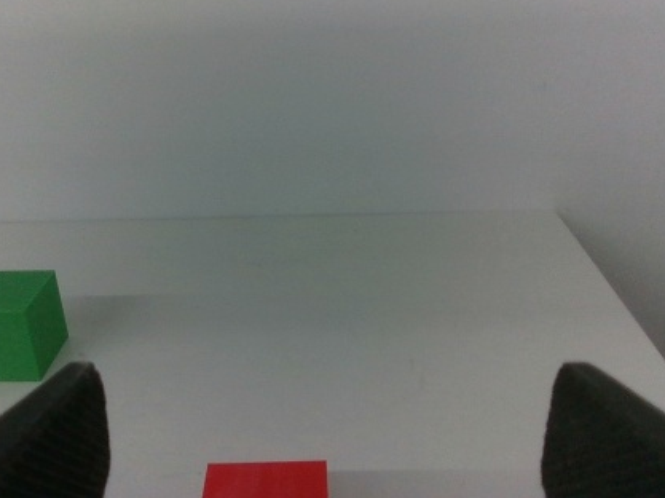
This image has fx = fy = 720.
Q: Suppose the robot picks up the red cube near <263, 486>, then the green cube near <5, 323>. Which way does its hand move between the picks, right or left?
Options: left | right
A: left
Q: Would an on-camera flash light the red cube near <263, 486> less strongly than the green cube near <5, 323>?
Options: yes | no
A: no
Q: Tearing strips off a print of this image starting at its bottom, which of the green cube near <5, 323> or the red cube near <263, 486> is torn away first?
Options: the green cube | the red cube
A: the red cube
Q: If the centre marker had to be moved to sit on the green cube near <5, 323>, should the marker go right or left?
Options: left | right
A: left
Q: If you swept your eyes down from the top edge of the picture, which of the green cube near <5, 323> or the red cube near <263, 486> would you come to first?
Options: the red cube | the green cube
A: the green cube
